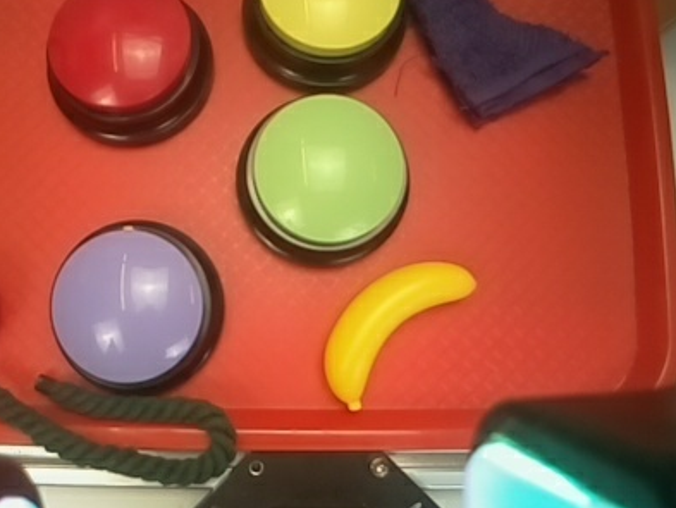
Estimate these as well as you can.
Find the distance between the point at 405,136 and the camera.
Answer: 31.4 cm
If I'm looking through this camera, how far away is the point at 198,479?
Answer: 26.1 cm
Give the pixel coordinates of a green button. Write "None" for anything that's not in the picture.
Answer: 327,174
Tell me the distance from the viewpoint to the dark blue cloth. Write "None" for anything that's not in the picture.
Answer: 31.0 cm
